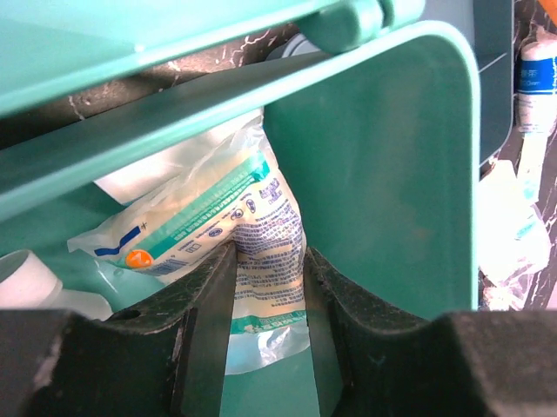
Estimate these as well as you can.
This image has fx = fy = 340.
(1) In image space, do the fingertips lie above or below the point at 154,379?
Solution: above
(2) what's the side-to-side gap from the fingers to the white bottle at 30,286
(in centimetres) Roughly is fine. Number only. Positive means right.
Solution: -9
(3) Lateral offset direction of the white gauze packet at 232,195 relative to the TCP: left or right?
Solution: left
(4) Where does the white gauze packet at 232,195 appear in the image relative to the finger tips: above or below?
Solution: above
